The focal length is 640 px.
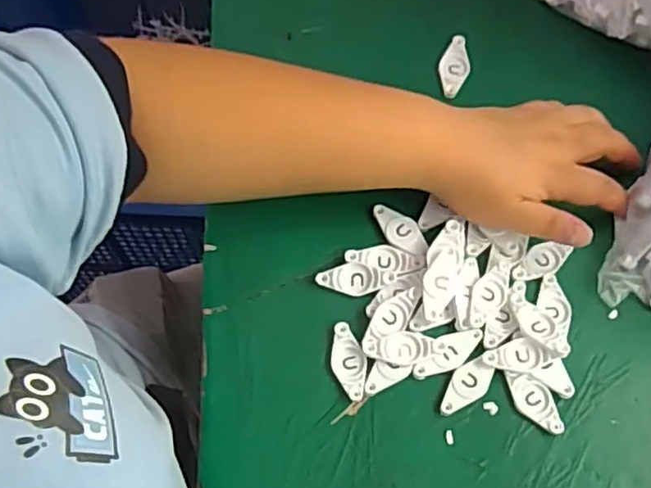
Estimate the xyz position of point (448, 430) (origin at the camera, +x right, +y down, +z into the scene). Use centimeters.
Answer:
(8.0, 12.1, 40.2)

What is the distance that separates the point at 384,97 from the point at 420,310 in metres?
0.140

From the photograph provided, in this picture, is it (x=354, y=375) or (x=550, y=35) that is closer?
(x=354, y=375)

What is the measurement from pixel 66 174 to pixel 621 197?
35.3cm

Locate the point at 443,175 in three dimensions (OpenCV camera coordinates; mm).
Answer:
(77, -42, 428)

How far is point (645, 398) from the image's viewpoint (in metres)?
0.407

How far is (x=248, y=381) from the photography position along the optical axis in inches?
16.83

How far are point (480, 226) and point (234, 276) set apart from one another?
0.585 ft

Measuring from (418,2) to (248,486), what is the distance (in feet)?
1.802

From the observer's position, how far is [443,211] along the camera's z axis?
0.473m

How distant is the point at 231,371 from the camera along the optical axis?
1.421ft

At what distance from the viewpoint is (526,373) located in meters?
0.412

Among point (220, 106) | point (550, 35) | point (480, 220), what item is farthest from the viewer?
point (550, 35)

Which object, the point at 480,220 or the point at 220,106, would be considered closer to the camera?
the point at 220,106

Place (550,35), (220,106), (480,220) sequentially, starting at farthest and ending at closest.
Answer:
(550,35) > (480,220) > (220,106)

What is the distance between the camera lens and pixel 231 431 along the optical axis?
1.353 feet

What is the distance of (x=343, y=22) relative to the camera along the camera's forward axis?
77.0 centimetres

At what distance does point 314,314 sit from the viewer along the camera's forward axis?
0.446 m

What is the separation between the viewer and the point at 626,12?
507 millimetres

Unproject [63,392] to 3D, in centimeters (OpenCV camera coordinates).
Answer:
(-10.6, 6.1, 25.7)

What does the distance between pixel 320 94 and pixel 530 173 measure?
0.145 metres

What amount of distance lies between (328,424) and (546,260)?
0.194 meters
